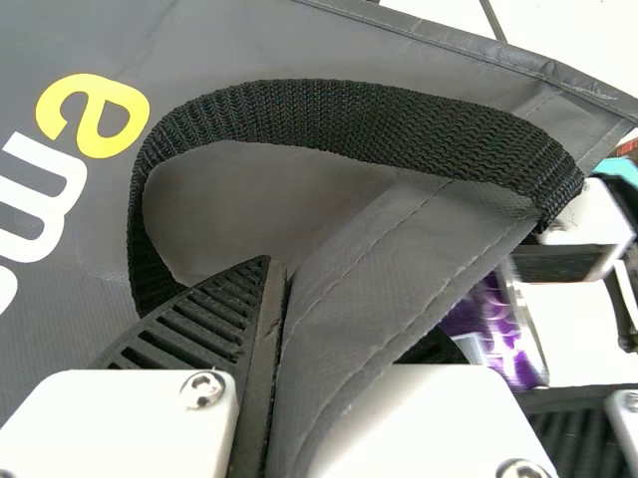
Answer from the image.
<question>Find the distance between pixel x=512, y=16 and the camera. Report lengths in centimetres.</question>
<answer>51.7 centimetres</answer>
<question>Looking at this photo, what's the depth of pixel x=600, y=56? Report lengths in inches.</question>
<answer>21.7 inches</answer>
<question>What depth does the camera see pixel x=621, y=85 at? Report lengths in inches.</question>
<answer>21.4 inches</answer>
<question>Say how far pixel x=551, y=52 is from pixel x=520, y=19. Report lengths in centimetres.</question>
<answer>6.1 centimetres</answer>
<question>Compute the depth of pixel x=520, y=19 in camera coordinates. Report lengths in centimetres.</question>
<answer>52.0 centimetres</answer>
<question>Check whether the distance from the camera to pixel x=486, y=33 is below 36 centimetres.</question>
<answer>Nope</answer>
